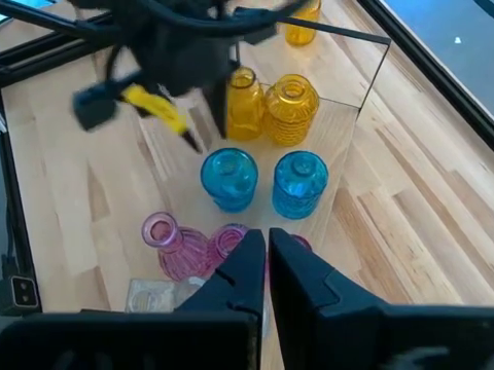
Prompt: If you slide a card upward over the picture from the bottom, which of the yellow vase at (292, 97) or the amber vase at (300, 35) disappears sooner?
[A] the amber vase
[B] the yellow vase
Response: [B]

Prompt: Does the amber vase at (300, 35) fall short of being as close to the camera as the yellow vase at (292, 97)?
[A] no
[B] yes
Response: [B]

